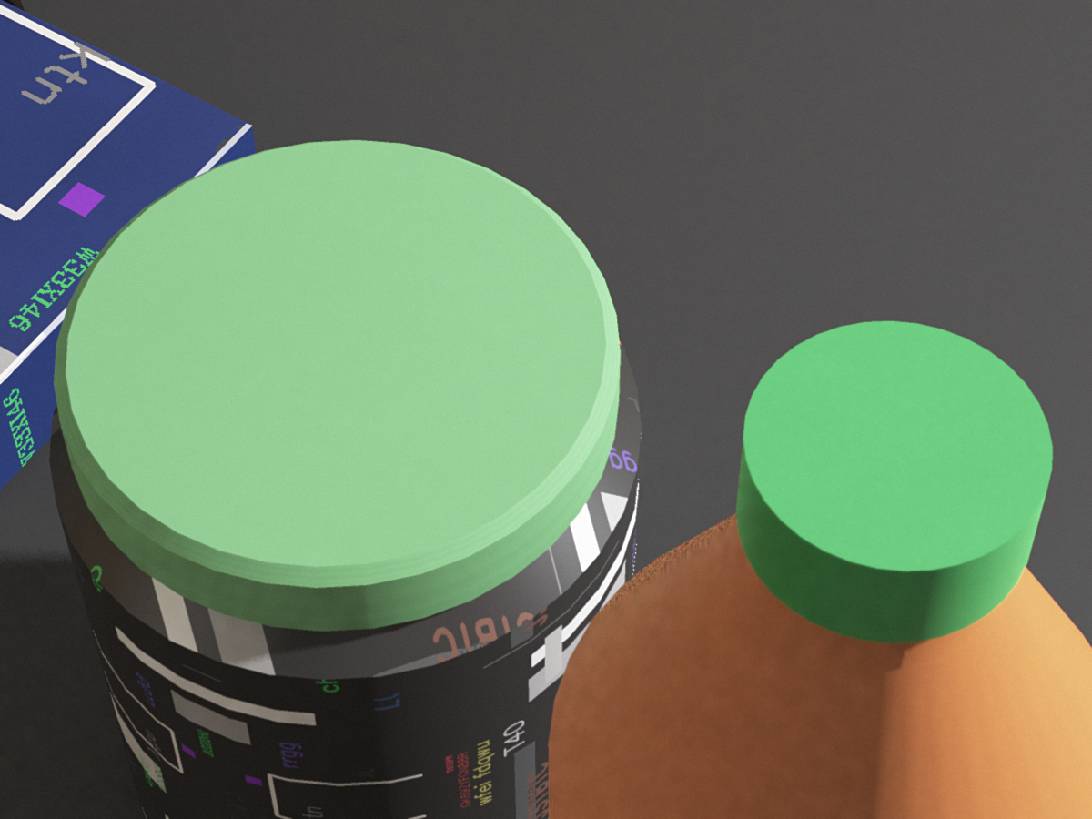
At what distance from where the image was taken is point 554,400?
1.166 feet

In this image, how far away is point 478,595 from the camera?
0.351 metres

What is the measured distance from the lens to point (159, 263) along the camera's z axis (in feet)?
1.215

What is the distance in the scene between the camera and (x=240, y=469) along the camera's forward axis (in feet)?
1.144

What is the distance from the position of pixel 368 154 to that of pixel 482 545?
0.071 meters

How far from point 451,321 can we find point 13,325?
0.486 feet

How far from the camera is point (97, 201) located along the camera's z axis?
502 mm

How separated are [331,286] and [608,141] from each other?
19.0 centimetres

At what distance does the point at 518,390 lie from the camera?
0.356 m

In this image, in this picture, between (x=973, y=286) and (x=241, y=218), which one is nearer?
(x=241, y=218)

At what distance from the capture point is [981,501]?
24.5 centimetres

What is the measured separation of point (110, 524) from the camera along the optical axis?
353 millimetres

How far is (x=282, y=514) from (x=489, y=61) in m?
0.238

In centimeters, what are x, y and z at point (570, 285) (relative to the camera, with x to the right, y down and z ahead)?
(0.3, -1.8, 36.8)

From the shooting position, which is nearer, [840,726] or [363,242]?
[840,726]

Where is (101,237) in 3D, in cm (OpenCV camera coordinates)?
(-8.6, -3.3, 49.6)

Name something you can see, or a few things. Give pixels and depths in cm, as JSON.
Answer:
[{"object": "jar", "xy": [343, 483], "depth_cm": 34.7}]

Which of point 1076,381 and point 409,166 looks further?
point 1076,381
